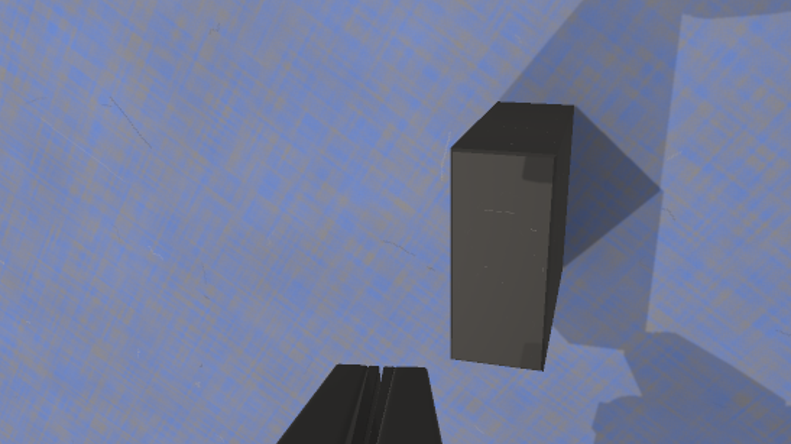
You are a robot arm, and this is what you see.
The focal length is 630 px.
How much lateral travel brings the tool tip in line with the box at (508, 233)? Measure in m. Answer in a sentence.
To line the gripper up with the box at (508, 233), it needs to move 0.026 m right.
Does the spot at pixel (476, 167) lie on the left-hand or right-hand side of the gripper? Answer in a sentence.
In the photo, the spot at pixel (476, 167) is found to the right of the gripper.
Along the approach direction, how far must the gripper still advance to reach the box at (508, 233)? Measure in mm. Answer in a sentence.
Looking down the gripper's axis, the fingertips are behind the box at (508, 233) by 57 mm.
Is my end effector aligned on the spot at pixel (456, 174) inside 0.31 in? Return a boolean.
False
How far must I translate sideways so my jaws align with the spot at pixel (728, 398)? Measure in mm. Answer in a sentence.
To be in line with the spot at pixel (728, 398), the fingertips should slide 119 mm right.
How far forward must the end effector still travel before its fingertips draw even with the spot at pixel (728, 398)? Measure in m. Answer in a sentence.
The fingertips would draw even with the spot at pixel (728, 398) after a forward move of 0.096 m.
